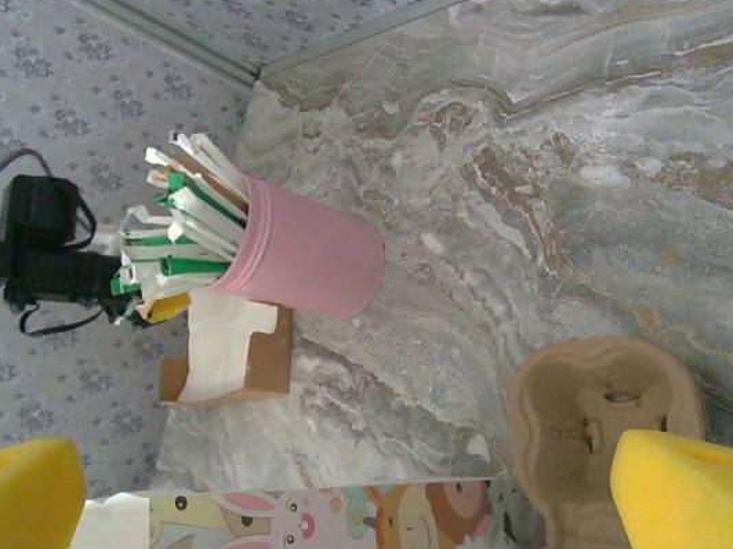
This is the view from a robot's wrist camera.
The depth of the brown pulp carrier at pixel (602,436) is 34.3 centimeters.
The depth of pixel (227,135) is 88.2 centimeters.
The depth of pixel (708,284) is 32.8 centimeters.
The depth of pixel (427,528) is 29.1 centimeters.
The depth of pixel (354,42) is 67.0 centimeters.
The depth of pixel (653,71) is 38.1 centimeters.
